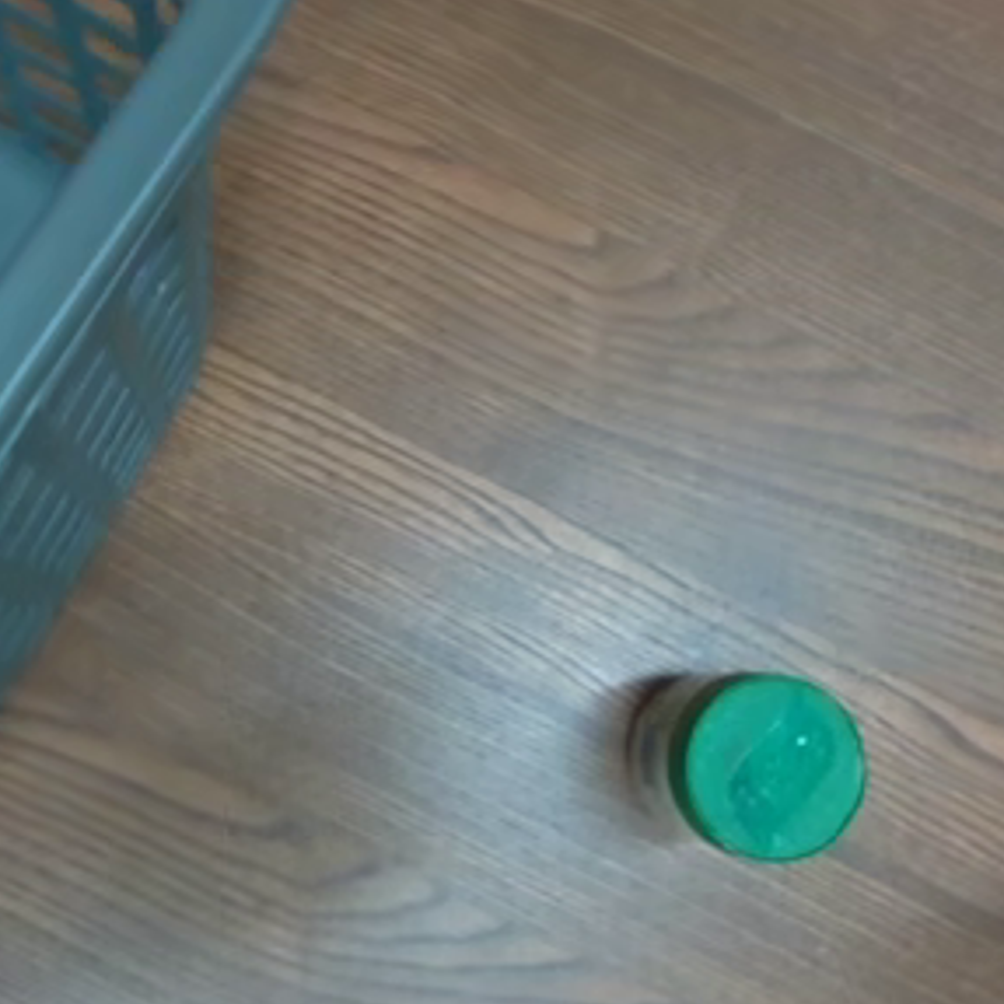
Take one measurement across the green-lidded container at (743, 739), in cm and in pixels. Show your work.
Physical span ≈ 6.3 cm
Opposite edges: (748, 676), (748, 858)
Apparent span = 858 - 676 = 182 px
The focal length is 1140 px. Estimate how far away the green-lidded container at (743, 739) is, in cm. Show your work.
Depth = focal length * physical span / apparent span = 1140 * 6.3 / 182 = 39.5 cm
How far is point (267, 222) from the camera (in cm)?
48.6
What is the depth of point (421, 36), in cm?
50.1
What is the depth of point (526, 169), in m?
0.499
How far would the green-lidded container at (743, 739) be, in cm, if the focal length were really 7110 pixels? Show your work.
Depth = focal length * physical span / apparent span = 7110 * 6.3 / 182 = 246.1 cm
